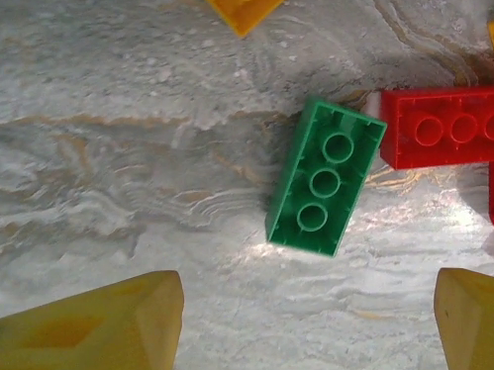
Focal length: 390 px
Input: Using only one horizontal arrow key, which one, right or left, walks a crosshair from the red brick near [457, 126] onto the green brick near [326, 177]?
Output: left
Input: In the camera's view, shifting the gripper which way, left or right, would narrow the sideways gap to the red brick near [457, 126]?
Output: right
